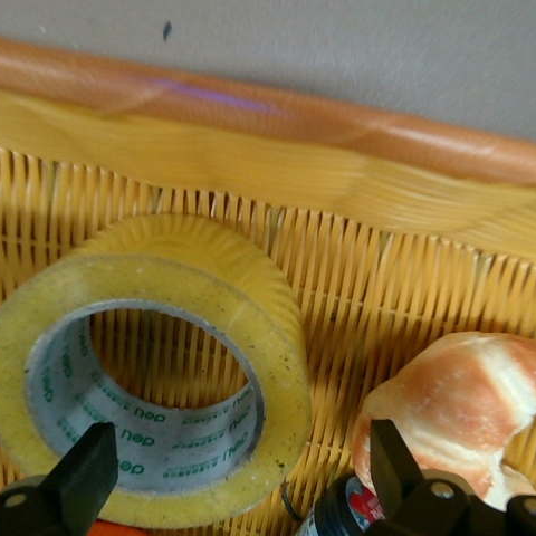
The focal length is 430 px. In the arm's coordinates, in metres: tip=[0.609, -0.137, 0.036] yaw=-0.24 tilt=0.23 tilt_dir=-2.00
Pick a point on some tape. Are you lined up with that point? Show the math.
Tape: pixel (197, 466)
Going straight down, the gripper lands at: (244, 427)
Offset right in the image ≈ -0.020 m
Offset up in the image ≈ -0.019 m
Image right, in the arm's axes = (cos(yaw), sin(yaw)) = (cos(-0.24), sin(-0.24)) = (0.971, -0.238)
Image up, in the arm's axes = (-sin(yaw), cos(yaw)) = (0.238, 0.971)
Move = offset right × image right + offset up × image up = -0.020 × (0.971, -0.238) + (-0.019) × (0.238, 0.971) = (-0.024, -0.014) m
New position = tip + move = (0.609, -0.137) + (-0.024, -0.014) = (0.585, -0.151) m
Length of the move = √((-0.024)² + (-0.014)²) = 0.028 m
Lined up (within 0.02 m)? 0.028 ≥ 0.02, so no
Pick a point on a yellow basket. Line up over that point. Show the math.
Yellow basket: pixel (410, 229)
Going straight down, the gripper lands at: (244, 427)
Offset right in the image ≈ 0.062 m
Offset up in the image ≈ 0.071 m
Image right, in the arm's axes = (cos(yaw), sin(yaw)) = (cos(-0.24), sin(-0.24)) = (0.971, -0.238)
Image up, in the arm's axes = (-sin(yaw), cos(yaw)) = (0.238, 0.971)
Move = offset right × image right + offset up × image up = 0.062 × (0.971, -0.238) + 0.071 × (0.238, 0.971) = (0.077, 0.054) m
New position = tip + move = (0.609, -0.137) + (0.077, 0.054) = (0.686, -0.083) m
Length of the move = √(0.077² + 0.054²) = 0.094 m
Lined up before moving (within 0.02 m)? 0.094 ≥ 0.02, so no
